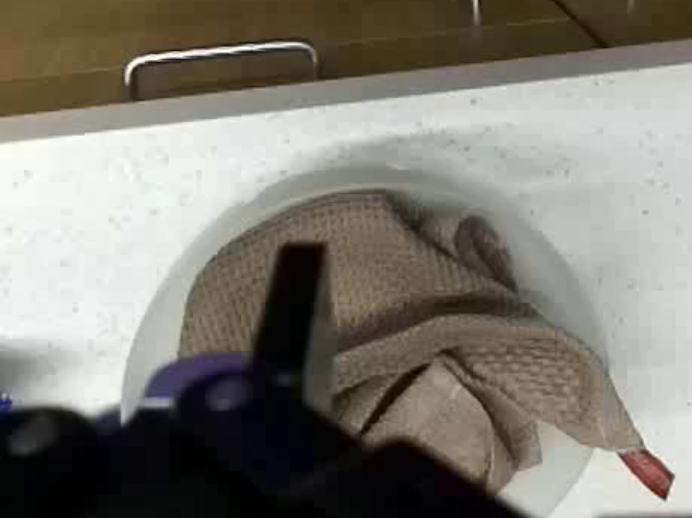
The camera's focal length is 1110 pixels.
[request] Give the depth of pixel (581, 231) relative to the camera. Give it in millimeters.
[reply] 507mm
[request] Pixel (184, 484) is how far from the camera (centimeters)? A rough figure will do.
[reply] 12cm
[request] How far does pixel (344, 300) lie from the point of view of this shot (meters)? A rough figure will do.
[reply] 0.48m
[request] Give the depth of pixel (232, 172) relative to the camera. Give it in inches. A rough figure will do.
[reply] 19in
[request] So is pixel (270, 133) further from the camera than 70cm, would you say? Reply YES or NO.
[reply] NO
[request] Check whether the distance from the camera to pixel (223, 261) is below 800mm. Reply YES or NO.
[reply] YES
